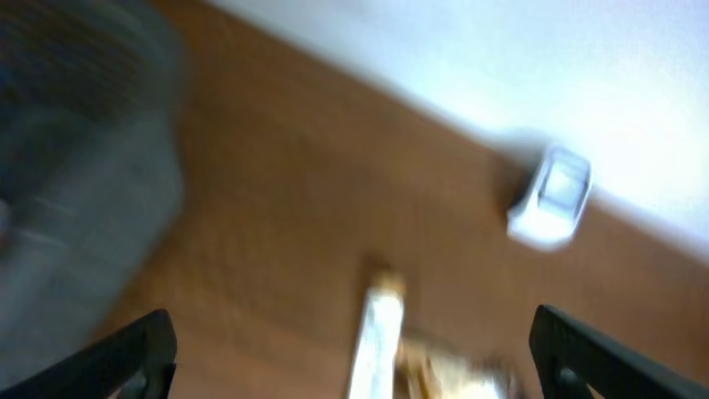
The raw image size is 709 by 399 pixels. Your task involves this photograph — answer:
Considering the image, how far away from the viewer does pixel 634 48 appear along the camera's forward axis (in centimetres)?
41.9

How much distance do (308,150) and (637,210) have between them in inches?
24.23

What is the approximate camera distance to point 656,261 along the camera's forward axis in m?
0.64

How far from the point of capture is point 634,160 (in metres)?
0.57

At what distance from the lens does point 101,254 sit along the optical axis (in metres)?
0.34

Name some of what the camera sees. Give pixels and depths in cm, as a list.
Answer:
- tube [377, 331]: 45.5 cm

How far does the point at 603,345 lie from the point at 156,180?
1.435 feet

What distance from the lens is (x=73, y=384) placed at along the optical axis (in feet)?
0.20

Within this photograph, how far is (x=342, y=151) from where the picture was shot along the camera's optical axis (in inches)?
22.40

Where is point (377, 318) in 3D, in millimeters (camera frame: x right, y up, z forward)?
(28, -151, 459)

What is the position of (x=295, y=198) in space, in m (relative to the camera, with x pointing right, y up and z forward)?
(-0.089, 0.002, 0.529)

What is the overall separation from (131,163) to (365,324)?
1.056ft

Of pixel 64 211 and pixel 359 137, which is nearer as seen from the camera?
pixel 64 211

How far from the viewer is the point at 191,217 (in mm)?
487

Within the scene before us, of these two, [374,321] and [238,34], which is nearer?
[374,321]

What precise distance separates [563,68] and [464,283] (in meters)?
0.33

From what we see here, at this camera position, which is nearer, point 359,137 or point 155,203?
point 155,203

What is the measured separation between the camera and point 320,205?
53.4cm
